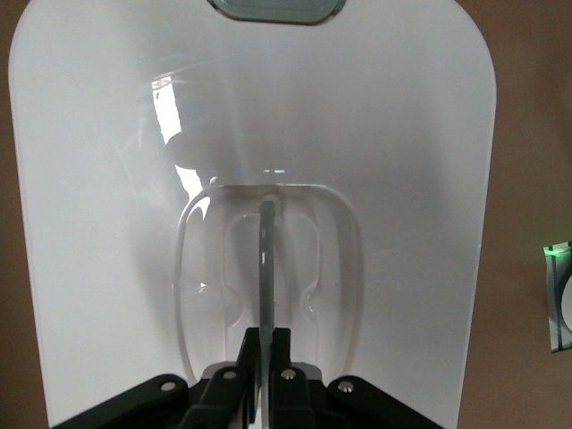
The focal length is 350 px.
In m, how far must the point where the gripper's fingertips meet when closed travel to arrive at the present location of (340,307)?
0.062

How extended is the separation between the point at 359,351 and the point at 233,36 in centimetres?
19.7

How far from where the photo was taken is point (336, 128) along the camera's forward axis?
19.6cm

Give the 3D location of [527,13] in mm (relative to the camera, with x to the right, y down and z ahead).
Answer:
(320, -274, 461)

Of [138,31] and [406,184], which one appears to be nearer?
[138,31]

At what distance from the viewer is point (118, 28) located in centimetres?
17.2

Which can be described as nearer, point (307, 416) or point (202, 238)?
point (307, 416)

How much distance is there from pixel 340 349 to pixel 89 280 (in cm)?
15.1

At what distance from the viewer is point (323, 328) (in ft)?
0.677

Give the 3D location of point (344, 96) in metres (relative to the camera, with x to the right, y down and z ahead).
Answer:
(0.031, -0.068, 0.192)

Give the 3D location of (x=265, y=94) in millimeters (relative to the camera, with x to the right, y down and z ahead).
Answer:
(-12, -67, 187)

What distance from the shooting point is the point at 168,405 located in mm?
104

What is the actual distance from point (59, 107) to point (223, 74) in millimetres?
86

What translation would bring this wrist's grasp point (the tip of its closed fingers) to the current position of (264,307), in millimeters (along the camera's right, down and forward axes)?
(-2, -19, 5)

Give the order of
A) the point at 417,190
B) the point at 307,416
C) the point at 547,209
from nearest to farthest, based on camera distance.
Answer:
the point at 307,416
the point at 417,190
the point at 547,209

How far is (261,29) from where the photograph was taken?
181 mm

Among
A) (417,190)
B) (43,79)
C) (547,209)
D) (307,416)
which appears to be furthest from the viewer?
(547,209)

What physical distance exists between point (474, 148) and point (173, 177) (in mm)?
177

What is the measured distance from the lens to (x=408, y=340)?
0.222m

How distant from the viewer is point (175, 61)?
0.181 m

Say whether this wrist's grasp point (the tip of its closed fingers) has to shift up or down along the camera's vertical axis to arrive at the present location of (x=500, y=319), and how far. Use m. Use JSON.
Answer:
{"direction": "down", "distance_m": 0.093}

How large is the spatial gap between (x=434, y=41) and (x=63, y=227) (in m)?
0.224

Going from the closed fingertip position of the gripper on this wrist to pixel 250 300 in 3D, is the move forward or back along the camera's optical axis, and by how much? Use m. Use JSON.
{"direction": "forward", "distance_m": 0.027}

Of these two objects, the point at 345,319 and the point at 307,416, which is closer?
the point at 307,416

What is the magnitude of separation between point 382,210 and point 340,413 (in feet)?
0.425

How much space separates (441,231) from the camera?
216 millimetres

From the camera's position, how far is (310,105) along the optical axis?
0.192 metres
